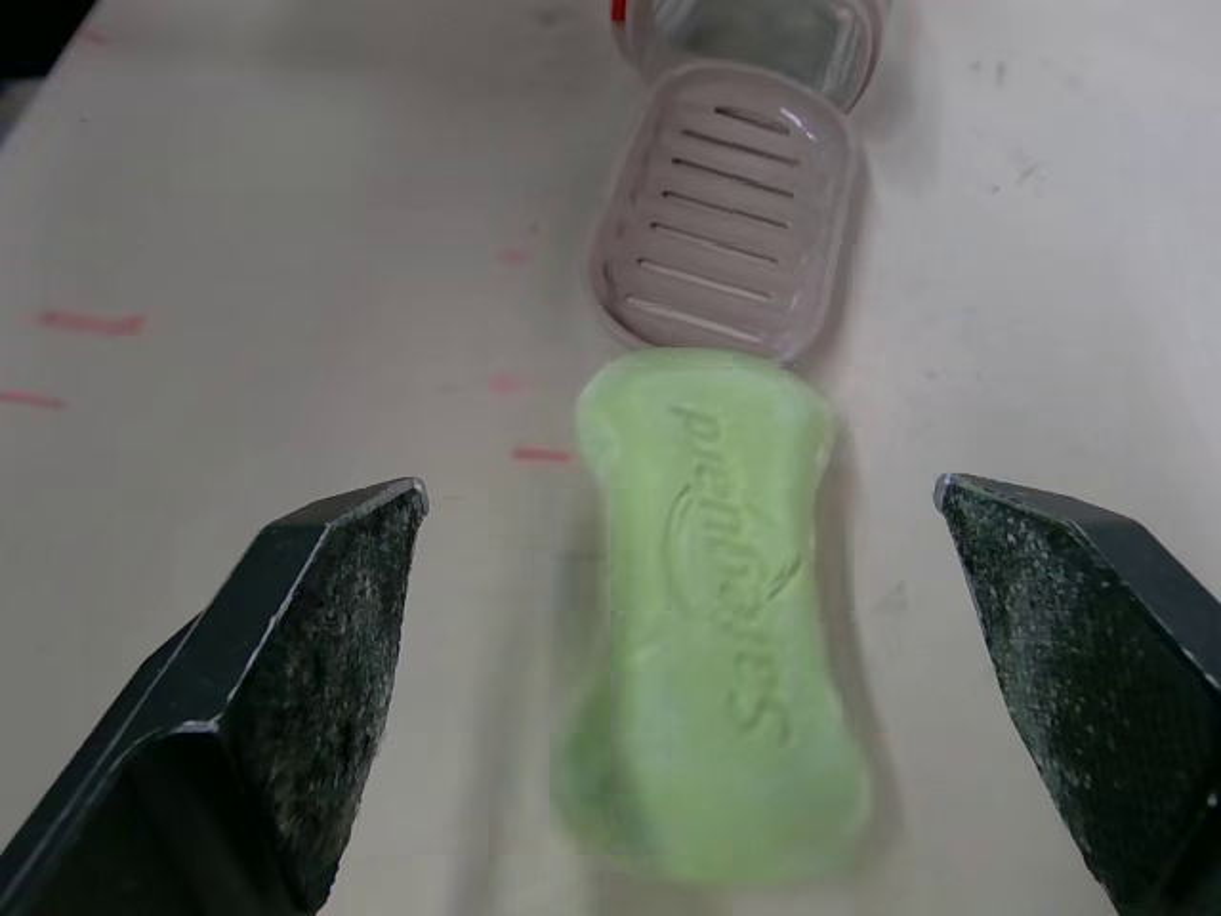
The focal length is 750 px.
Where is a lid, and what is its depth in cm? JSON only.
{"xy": [718, 243], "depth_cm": 19.0}
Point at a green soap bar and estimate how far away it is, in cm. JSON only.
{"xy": [710, 762], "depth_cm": 11.5}
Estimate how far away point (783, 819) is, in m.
0.114
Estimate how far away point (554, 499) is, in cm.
14.6
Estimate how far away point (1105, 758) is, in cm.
6.9
